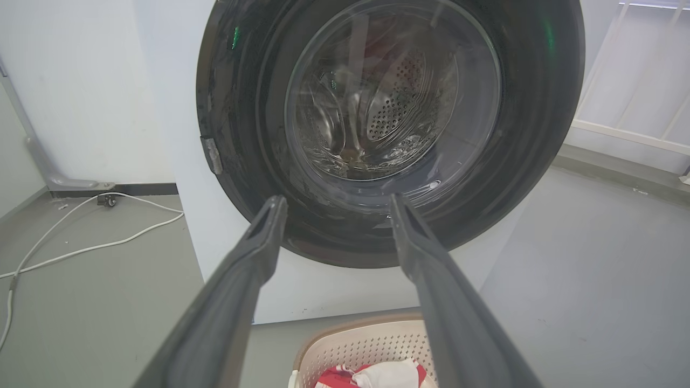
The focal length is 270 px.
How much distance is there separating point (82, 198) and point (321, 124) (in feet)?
3.71

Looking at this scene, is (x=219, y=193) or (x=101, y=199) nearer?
(x=219, y=193)

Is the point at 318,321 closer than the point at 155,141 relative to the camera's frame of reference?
Yes

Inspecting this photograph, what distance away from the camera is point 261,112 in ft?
1.07

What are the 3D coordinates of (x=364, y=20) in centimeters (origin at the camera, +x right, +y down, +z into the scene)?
(2.5, -19.8, 31.3)

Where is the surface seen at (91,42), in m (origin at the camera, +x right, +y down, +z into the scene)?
(-0.739, -0.422, 0.735)

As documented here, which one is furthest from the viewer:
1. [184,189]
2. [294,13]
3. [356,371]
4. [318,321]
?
[318,321]

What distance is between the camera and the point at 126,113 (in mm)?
864

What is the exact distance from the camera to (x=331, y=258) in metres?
0.45

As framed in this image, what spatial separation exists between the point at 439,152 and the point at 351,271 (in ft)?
0.93

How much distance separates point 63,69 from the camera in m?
0.76

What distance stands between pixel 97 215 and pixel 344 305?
37.39 inches

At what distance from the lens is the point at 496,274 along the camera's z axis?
785 millimetres

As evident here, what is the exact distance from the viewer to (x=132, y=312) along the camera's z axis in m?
0.61

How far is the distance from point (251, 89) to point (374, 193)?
0.25 m

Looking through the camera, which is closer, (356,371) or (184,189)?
(184,189)

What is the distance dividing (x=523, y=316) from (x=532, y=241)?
0.36 metres

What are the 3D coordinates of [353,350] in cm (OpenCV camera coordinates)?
(1.9, 30.8, 48.9)

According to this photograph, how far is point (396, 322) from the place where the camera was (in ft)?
1.58

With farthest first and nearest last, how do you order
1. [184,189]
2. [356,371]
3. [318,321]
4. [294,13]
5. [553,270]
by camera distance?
[553,270] → [318,321] → [356,371] → [184,189] → [294,13]

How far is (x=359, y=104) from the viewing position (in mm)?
398

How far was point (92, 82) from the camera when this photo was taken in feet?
2.60

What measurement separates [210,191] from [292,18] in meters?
0.26
